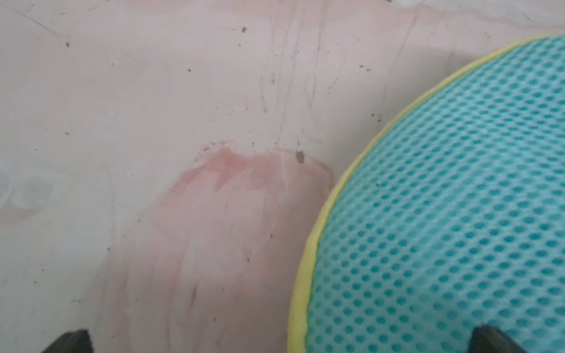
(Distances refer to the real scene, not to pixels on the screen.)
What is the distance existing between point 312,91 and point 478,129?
9.5cm

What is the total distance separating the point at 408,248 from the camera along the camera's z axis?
4.48 inches

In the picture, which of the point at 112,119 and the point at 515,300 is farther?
the point at 112,119

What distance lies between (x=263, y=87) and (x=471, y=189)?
4.70 inches

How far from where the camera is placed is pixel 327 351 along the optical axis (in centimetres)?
10.7

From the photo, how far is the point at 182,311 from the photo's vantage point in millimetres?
154

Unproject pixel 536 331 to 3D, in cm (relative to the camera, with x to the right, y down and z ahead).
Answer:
(5.7, 3.2, 9.5)

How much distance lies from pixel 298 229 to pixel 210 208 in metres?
0.04

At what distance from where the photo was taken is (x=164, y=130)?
191 mm

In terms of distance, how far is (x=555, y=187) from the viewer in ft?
0.37

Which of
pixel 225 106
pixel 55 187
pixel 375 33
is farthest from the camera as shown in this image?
pixel 375 33

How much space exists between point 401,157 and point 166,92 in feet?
0.41

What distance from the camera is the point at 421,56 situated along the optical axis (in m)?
0.22

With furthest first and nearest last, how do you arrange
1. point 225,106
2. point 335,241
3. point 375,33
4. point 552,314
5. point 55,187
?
point 375,33 > point 225,106 > point 55,187 > point 335,241 > point 552,314

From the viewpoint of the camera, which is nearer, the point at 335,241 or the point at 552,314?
the point at 552,314

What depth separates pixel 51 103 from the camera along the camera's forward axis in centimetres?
19.5

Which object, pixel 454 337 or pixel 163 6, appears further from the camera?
pixel 163 6

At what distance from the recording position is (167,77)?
0.677 ft

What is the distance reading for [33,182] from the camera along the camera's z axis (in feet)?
0.57

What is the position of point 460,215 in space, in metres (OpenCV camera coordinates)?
(0.050, 0.009, 0.115)

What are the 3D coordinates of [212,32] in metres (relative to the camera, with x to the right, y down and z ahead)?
(-0.041, -0.079, 0.224)

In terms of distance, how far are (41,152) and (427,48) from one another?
20.8 cm

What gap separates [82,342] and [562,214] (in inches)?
4.89
